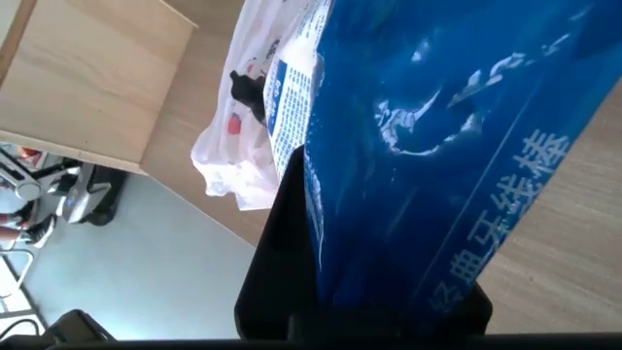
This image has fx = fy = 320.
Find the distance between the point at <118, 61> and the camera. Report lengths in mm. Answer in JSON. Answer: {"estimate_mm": 585}
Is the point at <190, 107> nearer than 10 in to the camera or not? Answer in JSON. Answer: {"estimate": false}
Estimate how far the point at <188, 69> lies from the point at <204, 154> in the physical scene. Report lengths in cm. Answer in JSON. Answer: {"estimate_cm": 35.7}
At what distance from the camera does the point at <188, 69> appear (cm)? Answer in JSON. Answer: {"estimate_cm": 64.9}
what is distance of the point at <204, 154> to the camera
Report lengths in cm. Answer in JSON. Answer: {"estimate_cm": 37.6}
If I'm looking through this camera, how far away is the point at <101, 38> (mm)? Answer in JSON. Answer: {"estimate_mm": 552}
